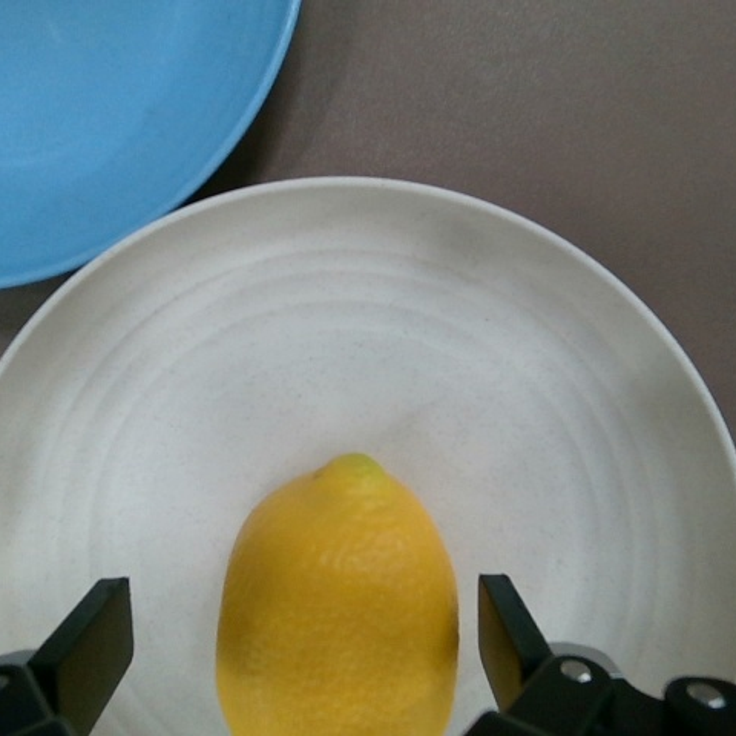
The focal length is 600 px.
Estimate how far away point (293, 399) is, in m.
0.179
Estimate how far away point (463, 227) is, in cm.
15.4
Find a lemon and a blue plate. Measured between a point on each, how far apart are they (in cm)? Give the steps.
Lemon: pixel (338, 632), depth ≈ 13.8 cm
Blue plate: pixel (25, 131), depth ≈ 18.1 cm
Gap across the image ≈ 16.6 cm
Depth gap = 18.1 − 13.8 = 4.3 cm
Straight-line distance = √(gap across the image² + depth gap²) = √(16.6² + 4.3²) = 17.1 cm
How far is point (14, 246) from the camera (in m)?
0.166
